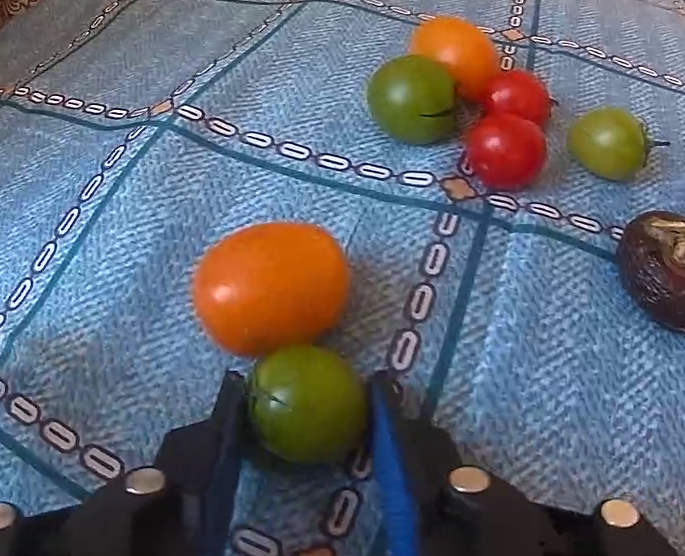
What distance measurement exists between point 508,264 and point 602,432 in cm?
6.0

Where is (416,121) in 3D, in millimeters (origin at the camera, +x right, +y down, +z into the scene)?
(27, -56, 172)

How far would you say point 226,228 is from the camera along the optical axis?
16.6cm

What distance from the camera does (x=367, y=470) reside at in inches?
4.66

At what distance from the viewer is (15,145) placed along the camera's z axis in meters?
0.20

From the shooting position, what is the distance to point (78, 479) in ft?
0.38

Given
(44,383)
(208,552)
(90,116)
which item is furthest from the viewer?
(90,116)

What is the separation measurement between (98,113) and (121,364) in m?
0.14

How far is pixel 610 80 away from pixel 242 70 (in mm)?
184

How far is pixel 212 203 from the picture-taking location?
171 mm

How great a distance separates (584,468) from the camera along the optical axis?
0.11 meters

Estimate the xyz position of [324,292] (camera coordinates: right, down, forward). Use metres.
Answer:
(-0.004, 0.004, 0.123)

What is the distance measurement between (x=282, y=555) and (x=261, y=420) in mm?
35

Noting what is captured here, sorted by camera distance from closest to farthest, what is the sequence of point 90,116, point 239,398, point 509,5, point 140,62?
point 239,398 → point 90,116 → point 140,62 → point 509,5

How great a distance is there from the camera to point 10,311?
0.14 meters

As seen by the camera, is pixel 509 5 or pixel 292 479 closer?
pixel 292 479

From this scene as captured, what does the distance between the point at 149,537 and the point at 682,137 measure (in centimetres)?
24.9

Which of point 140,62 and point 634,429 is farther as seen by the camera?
point 140,62

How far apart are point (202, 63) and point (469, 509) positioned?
227mm

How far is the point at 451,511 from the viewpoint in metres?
0.08

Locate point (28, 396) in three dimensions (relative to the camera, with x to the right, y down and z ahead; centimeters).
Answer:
(-9.4, 3.7, 12.7)

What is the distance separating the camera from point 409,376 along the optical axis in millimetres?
132

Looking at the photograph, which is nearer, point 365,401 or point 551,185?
point 365,401
